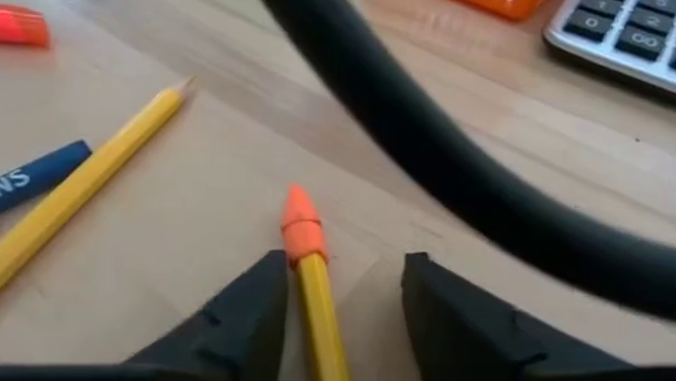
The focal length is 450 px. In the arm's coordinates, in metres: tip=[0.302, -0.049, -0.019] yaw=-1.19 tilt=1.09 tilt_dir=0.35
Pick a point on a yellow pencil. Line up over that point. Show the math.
Yellow pencil: pixel (318, 308)
Going straight down, the gripper lands at: (346, 283)
Offset right in the image ≈ -0.008 m
Offset up in the image ≈ -0.011 m
Image right, in the arm's axes = (cos(yaw), sin(yaw)) = (cos(-1.19), sin(-1.19)) = (0.372, -0.928)
Image up, in the arm's axes = (-sin(yaw), cos(yaw)) = (0.928, 0.372)
Move = offset right × image right + offset up × image up = -0.008 × (0.372, -0.928) + (-0.011) × (0.928, 0.372) = (-0.013, 0.003) m
New position = tip + move = (0.302, -0.049) + (-0.013, 0.003) = (0.289, -0.046) m
Distance to move = √((-0.013)² + 0.003²) = 0.013 m
Lined up before the move (within 0.02 m)? 0.013 < 0.02, so yes
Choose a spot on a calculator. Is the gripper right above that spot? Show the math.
Calculator: pixel (660, 19)
Going straight down, the gripper lands at: (346, 283)
Offset right in the image ≈ 0.145 m
Offset up in the image ≈ 0.127 m
Image right, in the arm's axes = (cos(yaw), sin(yaw)) = (cos(-1.19), sin(-1.19)) = (0.372, -0.928)
Image up, in the arm's axes = (-sin(yaw), cos(yaw)) = (0.928, 0.372)
Move = offset right × image right + offset up × image up = 0.145 × (0.372, -0.928) + 0.127 × (0.928, 0.372) = (0.172, -0.087) m
New position = tip + move = (0.302, -0.049) + (0.172, -0.087) = (0.474, -0.136) m
Distance to move = √(0.172² + (-0.087)²) = 0.193 m
Lined up (within 0.02 m)? 0.193 ≥ 0.02, so no
